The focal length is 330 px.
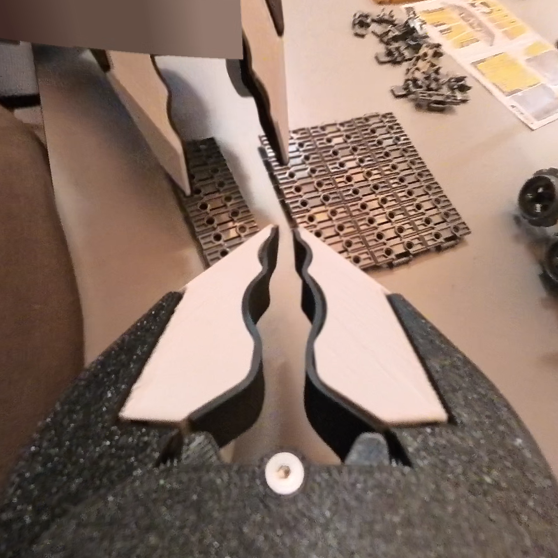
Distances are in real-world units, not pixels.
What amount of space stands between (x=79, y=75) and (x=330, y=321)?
28.5cm

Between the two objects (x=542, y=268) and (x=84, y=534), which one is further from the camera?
(x=542, y=268)

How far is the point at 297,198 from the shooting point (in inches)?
8.61

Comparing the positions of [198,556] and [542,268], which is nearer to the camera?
[198,556]

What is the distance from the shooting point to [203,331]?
0.278ft

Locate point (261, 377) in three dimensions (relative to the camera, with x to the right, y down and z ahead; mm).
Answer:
(-4, 23, 80)

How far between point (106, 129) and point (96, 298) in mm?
126

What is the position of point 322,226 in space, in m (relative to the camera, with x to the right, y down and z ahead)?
(0.029, -0.035, 0.212)

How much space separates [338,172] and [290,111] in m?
0.072

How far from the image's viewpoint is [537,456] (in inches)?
2.30

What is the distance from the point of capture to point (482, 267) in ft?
0.717

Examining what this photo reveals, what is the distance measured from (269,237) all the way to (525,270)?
198 millimetres

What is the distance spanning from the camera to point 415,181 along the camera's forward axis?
234mm

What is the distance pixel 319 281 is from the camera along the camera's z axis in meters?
0.101

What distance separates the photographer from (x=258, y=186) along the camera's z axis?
22.7 centimetres

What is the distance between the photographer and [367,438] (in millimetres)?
61

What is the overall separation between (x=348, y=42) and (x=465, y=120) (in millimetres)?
131

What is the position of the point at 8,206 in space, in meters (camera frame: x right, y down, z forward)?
(-0.148, -0.041, 0.187)

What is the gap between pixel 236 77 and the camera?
0.202 metres
